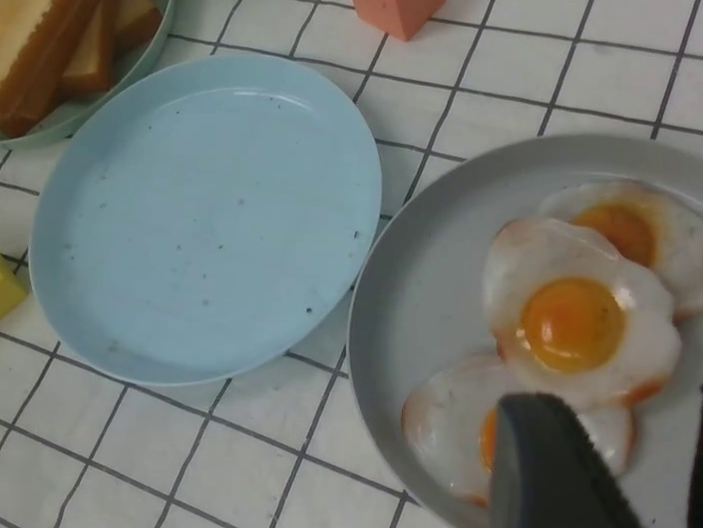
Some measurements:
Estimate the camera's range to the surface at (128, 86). Approximately 0.489 m
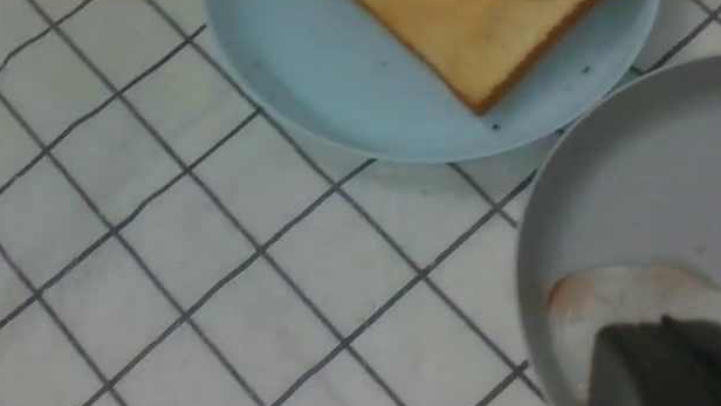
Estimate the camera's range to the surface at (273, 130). Approximately 0.434 m
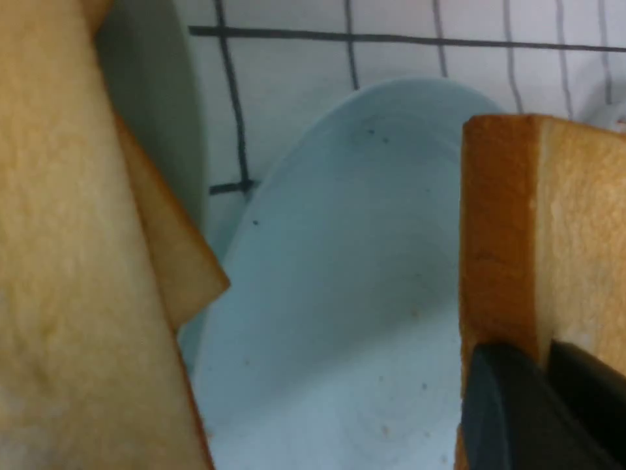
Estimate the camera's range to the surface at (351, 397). Approximately 0.177 m
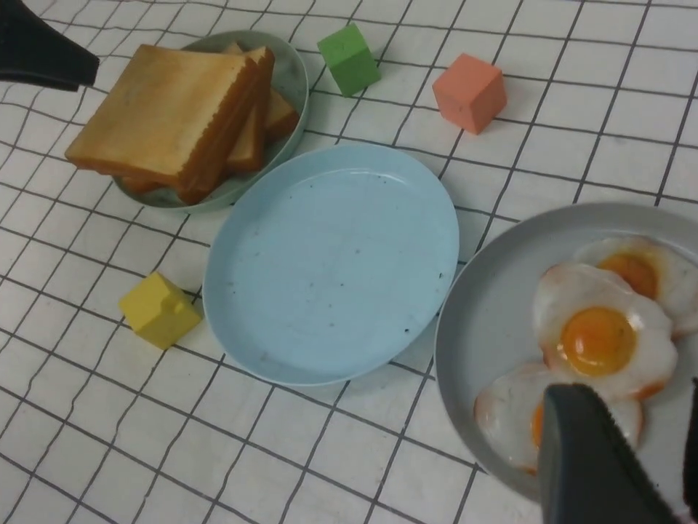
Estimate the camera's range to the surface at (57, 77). Approximately 0.477 m
